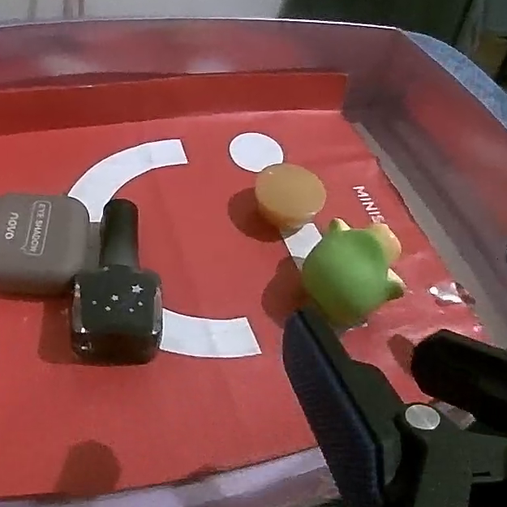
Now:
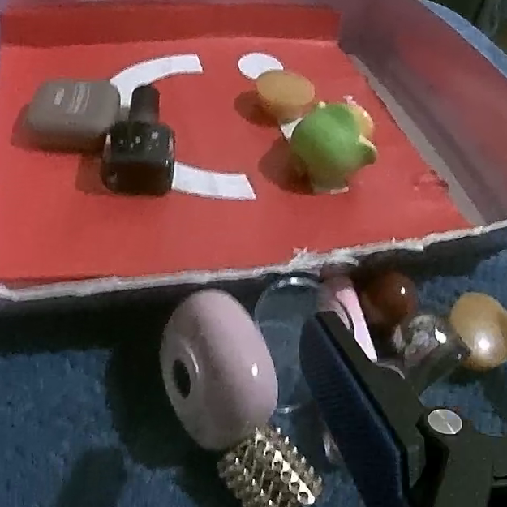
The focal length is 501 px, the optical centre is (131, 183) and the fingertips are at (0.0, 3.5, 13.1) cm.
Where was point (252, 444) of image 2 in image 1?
out of view
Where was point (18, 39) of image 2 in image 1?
out of view
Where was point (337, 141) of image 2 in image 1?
[360, 280]
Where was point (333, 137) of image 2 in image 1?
[356, 275]
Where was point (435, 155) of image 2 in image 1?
[457, 256]
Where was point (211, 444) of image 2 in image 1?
out of view
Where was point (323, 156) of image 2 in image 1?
[342, 297]
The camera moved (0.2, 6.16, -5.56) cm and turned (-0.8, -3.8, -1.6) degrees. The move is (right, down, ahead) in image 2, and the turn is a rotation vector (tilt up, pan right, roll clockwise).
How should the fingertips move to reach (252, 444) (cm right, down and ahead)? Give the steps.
Match in image 1: out of view, so can't triangulate
Depth ≈ 13.7 cm
Right of the camera ≈ 3.7 cm
Down from the camera ≈ 8.1 cm
Offset = (right, down, depth) − fingertips = (3.7, 8.1, 13.7) − (0.0, 3.5, 13.1) = (3.7, 4.6, 0.6) cm
Would closing now pinch that exact spot? no
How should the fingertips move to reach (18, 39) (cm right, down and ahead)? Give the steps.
Match in image 1: out of view, so can't triangulate
Depth ≈ 33.3 cm
Right of the camera ≈ -7.9 cm
Down from the camera ≈ -10.1 cm
Offset = (right, down, depth) − fingertips = (-7.9, -10.1, 33.3) − (0.0, 3.5, 13.1) = (-7.9, -13.6, 20.2) cm
Would closing now pinch that exact spot? no
